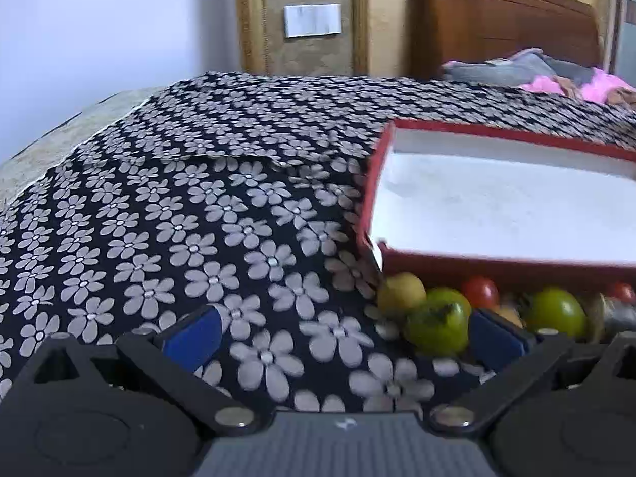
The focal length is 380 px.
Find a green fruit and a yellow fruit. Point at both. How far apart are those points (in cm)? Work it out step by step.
Green fruit: pixel (554, 309), depth ≈ 17.0 cm
Yellow fruit: pixel (400, 293), depth ≈ 19.3 cm
Gap in the image plane ≈ 8.1 cm
Depth gap = 19.3 - 17.0 = 2.3 cm
Total distance = √(gap in the image plane² + depth gap²) = √(8.1² + 2.3²) = 8.4 cm
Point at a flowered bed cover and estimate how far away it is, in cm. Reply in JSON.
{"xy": [224, 195], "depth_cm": 31.2}
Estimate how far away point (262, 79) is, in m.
0.667
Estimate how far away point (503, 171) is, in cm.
33.9
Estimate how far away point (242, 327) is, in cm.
18.7
